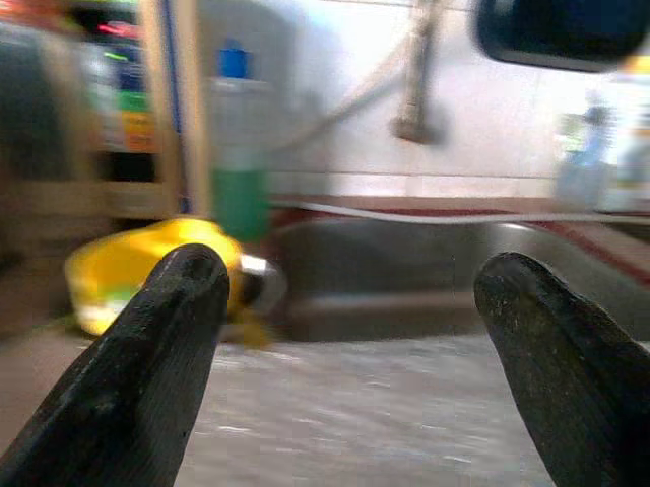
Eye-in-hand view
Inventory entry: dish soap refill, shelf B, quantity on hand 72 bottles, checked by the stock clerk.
Operator: If I'm looking through this camera, how far away is the surface at (609, 102)? Give it in centimeters.
Robot: 61.4 cm.
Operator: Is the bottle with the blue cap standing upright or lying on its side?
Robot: Standing upright
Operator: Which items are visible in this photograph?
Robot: A blue-capped bottle of green liquid, a yellow object, a metal sink, a tiled wall, some blurred bottles and two black gripper fingers are visible.
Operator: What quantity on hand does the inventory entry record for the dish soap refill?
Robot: 72 bottles
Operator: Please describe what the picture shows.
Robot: The picture shows a blurred view between two black gripper fingers of a metal sink against a pale tiled wall, with a yellow object and a bottle of green liquid to the left.
